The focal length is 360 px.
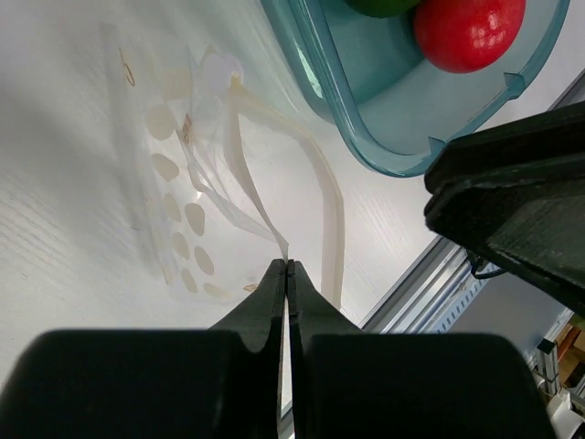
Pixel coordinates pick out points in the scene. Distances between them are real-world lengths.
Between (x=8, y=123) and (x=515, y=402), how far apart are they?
242 millimetres

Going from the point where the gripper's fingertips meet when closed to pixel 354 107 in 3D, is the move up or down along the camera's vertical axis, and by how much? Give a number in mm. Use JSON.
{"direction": "up", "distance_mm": 85}

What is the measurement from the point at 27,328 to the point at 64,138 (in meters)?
0.124

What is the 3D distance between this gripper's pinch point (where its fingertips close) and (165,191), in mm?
134

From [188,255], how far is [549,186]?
243mm

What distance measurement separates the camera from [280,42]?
0.825 feet

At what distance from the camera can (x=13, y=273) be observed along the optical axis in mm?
210

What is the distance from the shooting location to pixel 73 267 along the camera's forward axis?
0.746 ft

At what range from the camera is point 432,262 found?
0.452 metres

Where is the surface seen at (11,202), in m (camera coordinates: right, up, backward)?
(-0.159, 0.011, -0.199)

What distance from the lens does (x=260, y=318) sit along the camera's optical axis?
85 millimetres

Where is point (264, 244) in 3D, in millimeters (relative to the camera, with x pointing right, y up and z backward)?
(-25, -19, -304)

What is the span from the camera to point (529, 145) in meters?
0.075

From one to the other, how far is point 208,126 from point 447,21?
192 millimetres

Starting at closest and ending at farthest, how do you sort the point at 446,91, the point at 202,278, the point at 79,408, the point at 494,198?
the point at 79,408
the point at 494,198
the point at 202,278
the point at 446,91

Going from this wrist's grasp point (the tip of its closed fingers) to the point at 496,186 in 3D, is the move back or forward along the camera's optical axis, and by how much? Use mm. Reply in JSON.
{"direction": "back", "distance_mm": 83}

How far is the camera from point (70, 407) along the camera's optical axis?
28mm

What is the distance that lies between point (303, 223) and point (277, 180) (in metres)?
0.051

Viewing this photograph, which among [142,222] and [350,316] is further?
[350,316]

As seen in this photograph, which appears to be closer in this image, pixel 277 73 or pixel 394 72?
pixel 277 73

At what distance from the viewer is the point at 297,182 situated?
0.988ft

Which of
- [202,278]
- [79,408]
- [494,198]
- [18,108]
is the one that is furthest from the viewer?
[202,278]

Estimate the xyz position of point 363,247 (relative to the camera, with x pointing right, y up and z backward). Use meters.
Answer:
(0.072, -0.026, -0.373)

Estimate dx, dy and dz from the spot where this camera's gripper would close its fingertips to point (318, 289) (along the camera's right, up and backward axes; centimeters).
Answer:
(2.6, -4.7, -20.7)

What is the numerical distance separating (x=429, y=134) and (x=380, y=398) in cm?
27.1

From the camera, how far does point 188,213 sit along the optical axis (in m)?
0.257
